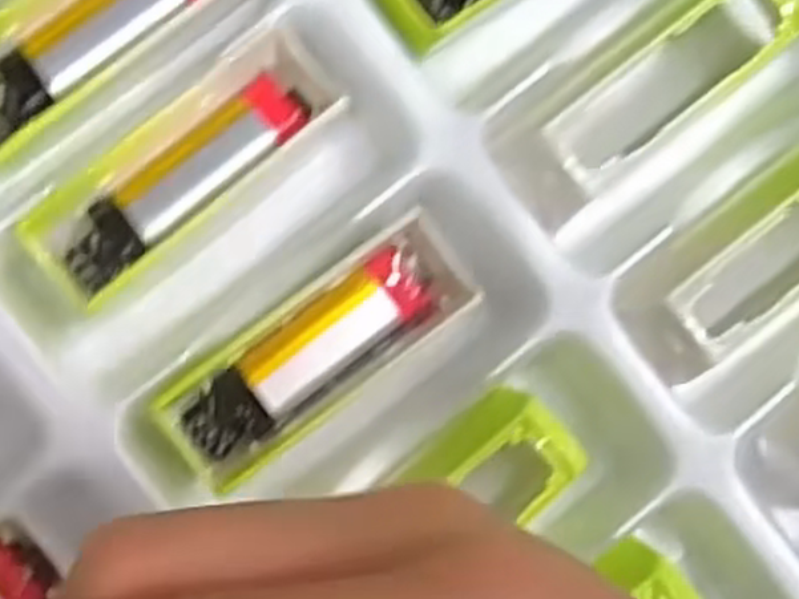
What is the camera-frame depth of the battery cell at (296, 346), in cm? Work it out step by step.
Opposite edges: (190, 449), (426, 268)
Actual size across the view: about 7.3 cm
Size in the image = sqrt((426 - 190)^2 + (449 - 268)^2) = 297 px
Focal length: about 1050 px
Depth = focal length * actual size / size in the image = 1050 * 7.3 / 297 = 25.8 cm
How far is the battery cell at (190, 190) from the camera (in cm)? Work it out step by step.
Opposite edges: (65, 273), (297, 86)
Actual size across the view: about 7.2 cm
Size in the image = sqrt((297 - 65)^2 + (273 - 86)^2) = 298 px
Depth = focal length * actual size / size in the image = 1050 * 7.2 / 298 = 25.4 cm
